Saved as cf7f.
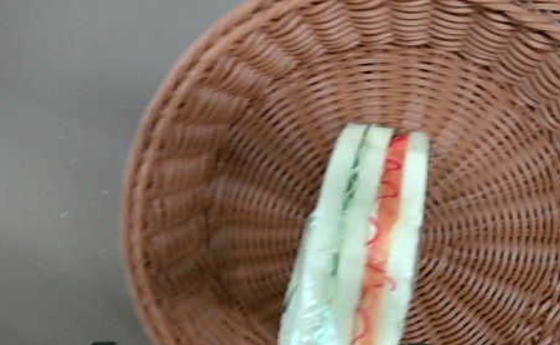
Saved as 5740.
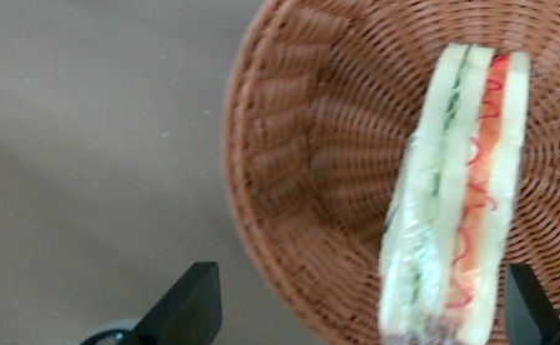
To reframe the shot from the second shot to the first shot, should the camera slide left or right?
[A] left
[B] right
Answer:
[B] right
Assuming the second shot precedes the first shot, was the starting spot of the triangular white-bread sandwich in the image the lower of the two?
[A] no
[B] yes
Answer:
[A] no
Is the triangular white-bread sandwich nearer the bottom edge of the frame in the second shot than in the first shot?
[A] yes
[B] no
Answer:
[B] no
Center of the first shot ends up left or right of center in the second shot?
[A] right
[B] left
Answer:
[A] right
